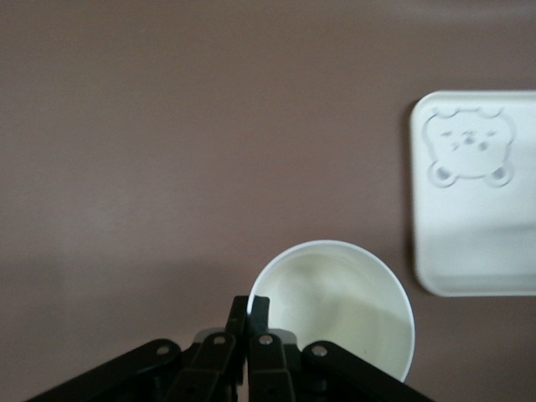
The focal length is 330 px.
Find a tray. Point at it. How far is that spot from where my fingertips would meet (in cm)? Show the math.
Where the fingertips would meet: at (250, 327), depth ≈ 16.4 cm
Tray: at (477, 252), depth ≈ 35.1 cm
Forward = object depth − fingertip depth = 35.1 − 16.4 = 18.7 cm
Right of the fingertips ≈ 23.6 cm
Down from the fingertips ≈ -1.0 cm
Total distance = √(forward² + right² + down²) = √(18.7² + 23.6² + (-1.0)²) = 30.1 cm
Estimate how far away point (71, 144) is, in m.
0.359
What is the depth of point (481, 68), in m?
0.368
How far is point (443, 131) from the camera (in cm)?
36.0
